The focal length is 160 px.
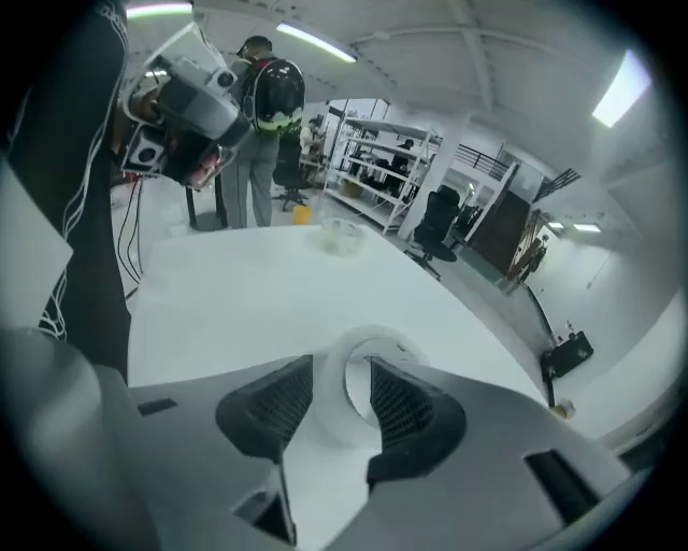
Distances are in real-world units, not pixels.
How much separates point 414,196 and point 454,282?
144.4 cm

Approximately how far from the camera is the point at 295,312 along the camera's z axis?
0.210m

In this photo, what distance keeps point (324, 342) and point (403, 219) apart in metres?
2.932

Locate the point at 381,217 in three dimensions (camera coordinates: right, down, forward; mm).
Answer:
(612, -943, 2560)

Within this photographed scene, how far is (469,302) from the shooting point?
1.753m

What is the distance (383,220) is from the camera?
2.513 m

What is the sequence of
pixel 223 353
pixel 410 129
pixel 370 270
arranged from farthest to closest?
1. pixel 410 129
2. pixel 370 270
3. pixel 223 353

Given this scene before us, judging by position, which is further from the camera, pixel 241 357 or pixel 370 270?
pixel 370 270

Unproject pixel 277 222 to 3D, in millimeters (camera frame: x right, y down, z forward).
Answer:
(-780, -622, 1784)

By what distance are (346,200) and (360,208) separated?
1.115 ft

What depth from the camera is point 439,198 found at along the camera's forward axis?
1.586 meters

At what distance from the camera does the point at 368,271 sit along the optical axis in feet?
1.045

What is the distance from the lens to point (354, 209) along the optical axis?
2.930 meters

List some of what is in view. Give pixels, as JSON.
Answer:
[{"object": "person", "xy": [259, 129]}]

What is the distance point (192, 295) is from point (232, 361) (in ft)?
0.384

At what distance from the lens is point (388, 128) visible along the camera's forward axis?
6.577ft

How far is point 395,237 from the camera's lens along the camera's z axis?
2514 millimetres

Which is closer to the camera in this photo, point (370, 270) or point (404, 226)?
point (370, 270)
